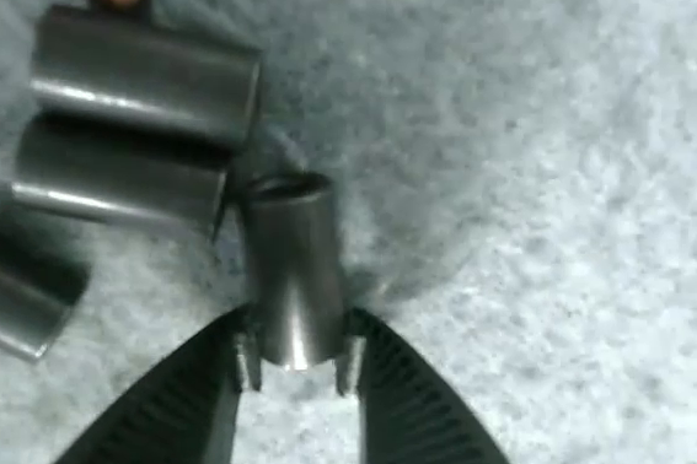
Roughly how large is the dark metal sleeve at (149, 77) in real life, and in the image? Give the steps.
True size: about 3.4 cm
Edges: (36, 52), (256, 101)
Apparent size = sqrt((256 - 36)^2 + (101 - 52)^2) = 225 px
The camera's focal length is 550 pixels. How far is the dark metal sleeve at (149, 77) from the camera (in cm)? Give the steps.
Distance = focal length * true size / apparent size = 550 * 3.4 / 225 = 8.3 cm
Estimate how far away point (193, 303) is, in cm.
11.6
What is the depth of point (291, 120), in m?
0.101
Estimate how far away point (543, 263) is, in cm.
11.2
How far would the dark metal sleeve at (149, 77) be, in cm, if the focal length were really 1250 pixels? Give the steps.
Distance = focal length * true size / apparent size = 1250 * 3.4 / 225 = 18.9 cm
